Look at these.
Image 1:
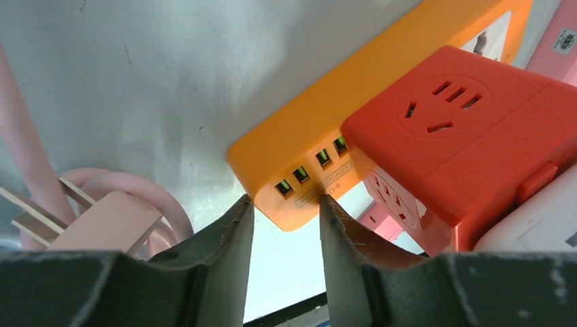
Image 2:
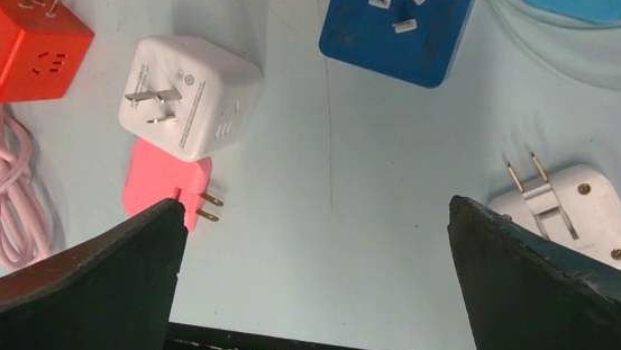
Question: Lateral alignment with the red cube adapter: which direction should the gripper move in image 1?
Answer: Right

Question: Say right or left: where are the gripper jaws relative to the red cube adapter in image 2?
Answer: Right

